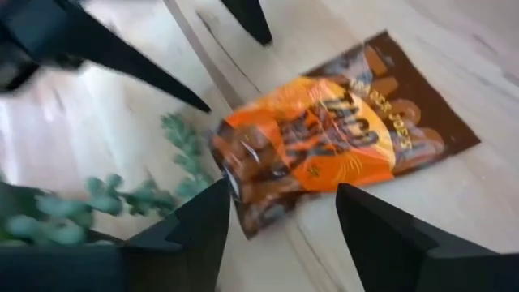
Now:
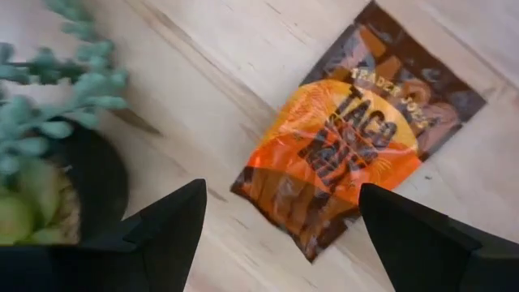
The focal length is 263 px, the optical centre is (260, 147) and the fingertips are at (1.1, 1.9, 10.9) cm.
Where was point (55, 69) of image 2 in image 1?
[151, 201]
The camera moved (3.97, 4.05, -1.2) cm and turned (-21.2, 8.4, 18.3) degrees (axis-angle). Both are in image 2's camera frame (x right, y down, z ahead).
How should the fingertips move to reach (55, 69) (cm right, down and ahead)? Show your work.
In image 1: (151, 201)
Lens distortion: small
With the camera's turn undone = (151, 201) rotated by (21.2, -8.4, -18.3) degrees = (116, 144)
Shift in y = 144 - 69 = 75 px
Pixels from centre = 144 - 147 = -3 px
Depth = (focal length × move down - pixels from centre × move ahead) / shift = (263 × 4.05 - (-3) × (-1.2)) / 75 = (1065.15 - 3.6) / 75 = 1061.55 / 75 = 14.2 cm
Right of the camera ≈ -11.2 cm
Down from the camera ≈ -4.3 cm
Offset = (right, down, depth) - fingertips = (-11.2, -4.3, 14.2) - (1.1, 1.9, 10.9) = (-12.3, -6.2, 3.3) cm
Is that point where the fingertips would close? no
